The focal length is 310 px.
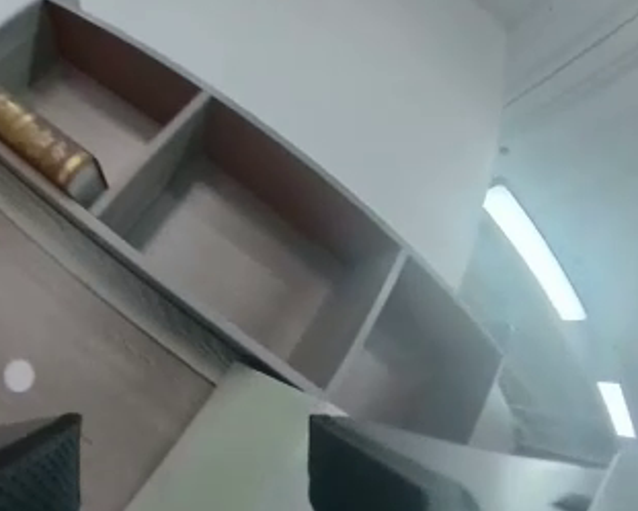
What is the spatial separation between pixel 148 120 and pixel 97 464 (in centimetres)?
52.3

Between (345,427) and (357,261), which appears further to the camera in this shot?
(357,261)

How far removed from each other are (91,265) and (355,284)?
36.2 centimetres

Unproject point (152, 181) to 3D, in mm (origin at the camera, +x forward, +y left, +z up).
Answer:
(335, 196, 95)

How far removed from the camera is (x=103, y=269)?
1.078 feet

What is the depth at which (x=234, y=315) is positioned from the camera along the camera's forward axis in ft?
1.38

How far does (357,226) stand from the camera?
1.390 feet

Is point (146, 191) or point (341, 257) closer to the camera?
point (146, 191)

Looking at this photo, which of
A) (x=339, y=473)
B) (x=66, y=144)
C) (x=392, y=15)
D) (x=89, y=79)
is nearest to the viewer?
(x=339, y=473)

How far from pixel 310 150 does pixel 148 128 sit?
0.28 m

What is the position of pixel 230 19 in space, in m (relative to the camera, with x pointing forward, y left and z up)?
(0.550, 0.143, 0.496)

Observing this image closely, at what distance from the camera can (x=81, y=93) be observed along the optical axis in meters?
0.36

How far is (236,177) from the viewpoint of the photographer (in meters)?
0.46

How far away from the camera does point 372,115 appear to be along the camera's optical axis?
0.65m

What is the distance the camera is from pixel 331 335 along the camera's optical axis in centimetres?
40.3

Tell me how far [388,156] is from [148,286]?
1.699 feet

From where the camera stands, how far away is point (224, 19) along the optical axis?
54.2cm

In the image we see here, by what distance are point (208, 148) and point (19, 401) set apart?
1.490 ft

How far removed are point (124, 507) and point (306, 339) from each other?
0.36 metres

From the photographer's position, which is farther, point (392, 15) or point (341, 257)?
point (392, 15)

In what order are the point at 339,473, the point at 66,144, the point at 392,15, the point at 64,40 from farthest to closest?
the point at 392,15
the point at 64,40
the point at 66,144
the point at 339,473

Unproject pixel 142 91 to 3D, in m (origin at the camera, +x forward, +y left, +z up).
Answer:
(0.365, 0.232, 0.245)

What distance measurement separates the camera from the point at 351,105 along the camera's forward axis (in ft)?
2.07
